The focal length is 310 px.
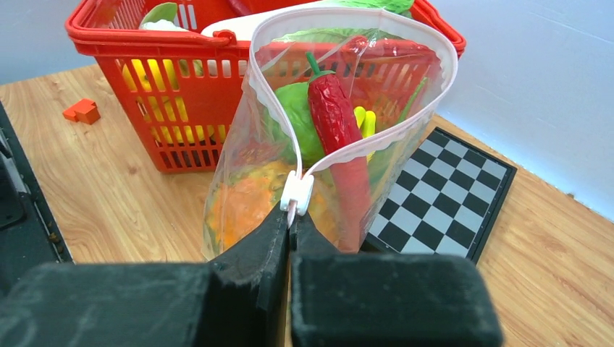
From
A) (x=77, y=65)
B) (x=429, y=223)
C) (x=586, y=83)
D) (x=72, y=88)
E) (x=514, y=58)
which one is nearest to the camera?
(x=429, y=223)

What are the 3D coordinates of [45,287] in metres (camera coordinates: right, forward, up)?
(-0.028, 0.033, -0.013)

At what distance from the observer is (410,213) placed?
1.475ft

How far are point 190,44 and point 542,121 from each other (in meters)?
0.620

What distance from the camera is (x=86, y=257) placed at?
0.388m

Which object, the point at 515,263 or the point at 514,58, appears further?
the point at 514,58

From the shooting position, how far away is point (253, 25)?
378mm

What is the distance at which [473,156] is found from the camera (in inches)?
21.84

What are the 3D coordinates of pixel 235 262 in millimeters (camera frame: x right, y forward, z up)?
(-18, 80, -23)

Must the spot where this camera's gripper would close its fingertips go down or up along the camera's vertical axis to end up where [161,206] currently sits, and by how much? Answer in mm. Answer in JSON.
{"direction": "down", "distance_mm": 32}

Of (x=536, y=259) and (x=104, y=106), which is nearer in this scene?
(x=536, y=259)

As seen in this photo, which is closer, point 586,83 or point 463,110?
point 586,83

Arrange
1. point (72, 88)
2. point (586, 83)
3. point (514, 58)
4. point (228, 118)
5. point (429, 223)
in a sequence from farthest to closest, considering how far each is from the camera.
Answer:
point (72, 88) → point (514, 58) → point (586, 83) → point (429, 223) → point (228, 118)

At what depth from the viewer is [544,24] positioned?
0.512m

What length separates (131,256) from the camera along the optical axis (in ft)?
1.297

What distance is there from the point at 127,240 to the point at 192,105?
0.200 m

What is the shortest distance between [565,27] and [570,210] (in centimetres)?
31.1

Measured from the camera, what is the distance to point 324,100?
216 millimetres

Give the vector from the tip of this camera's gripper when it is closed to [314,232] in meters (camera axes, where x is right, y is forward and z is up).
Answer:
(0.010, -0.045, -0.002)

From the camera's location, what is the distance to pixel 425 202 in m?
0.467

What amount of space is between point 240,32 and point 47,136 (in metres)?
0.398

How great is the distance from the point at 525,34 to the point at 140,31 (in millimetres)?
604

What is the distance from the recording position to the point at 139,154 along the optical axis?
1.678 feet

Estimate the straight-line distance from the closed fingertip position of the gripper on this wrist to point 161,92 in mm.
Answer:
287

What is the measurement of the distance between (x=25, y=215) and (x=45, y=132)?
0.584 ft

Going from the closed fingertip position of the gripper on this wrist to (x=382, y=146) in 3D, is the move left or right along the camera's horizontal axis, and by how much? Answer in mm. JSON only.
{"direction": "right", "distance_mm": 45}

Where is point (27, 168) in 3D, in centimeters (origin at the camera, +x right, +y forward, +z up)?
(-42.1, 46.7, 0.5)
